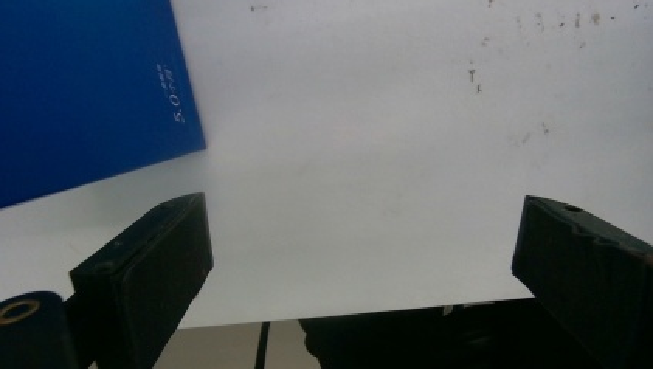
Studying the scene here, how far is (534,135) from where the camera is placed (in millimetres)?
219

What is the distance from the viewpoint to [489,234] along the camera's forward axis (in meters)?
0.24

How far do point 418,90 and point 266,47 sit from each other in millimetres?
102

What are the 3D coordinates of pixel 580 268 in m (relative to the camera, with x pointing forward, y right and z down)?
(0.070, 0.054, 0.018)

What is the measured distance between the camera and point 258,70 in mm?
219

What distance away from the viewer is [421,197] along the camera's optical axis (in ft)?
0.76

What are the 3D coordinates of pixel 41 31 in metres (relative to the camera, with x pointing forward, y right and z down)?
(0.116, -0.099, -0.053)

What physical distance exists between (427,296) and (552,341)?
29.5cm

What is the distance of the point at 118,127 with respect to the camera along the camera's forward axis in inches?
5.82

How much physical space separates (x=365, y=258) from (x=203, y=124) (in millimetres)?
147

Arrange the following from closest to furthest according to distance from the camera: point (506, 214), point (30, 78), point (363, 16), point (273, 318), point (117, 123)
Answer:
point (30, 78) < point (117, 123) < point (363, 16) < point (506, 214) < point (273, 318)

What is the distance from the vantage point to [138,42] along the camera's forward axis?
0.558ft

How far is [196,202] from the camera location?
0.288 feet

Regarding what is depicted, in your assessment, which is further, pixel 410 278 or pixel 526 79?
pixel 410 278

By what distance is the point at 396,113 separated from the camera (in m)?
0.22

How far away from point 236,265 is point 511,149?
0.21 meters

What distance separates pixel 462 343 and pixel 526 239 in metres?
0.44

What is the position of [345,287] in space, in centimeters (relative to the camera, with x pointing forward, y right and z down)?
(25.1, 1.4, 7.7)

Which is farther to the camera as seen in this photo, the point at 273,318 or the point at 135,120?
the point at 273,318

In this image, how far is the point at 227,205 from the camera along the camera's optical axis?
0.24m

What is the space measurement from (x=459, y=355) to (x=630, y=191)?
297mm

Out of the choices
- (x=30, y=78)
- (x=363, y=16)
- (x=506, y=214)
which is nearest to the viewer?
(x=30, y=78)

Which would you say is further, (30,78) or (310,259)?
(310,259)
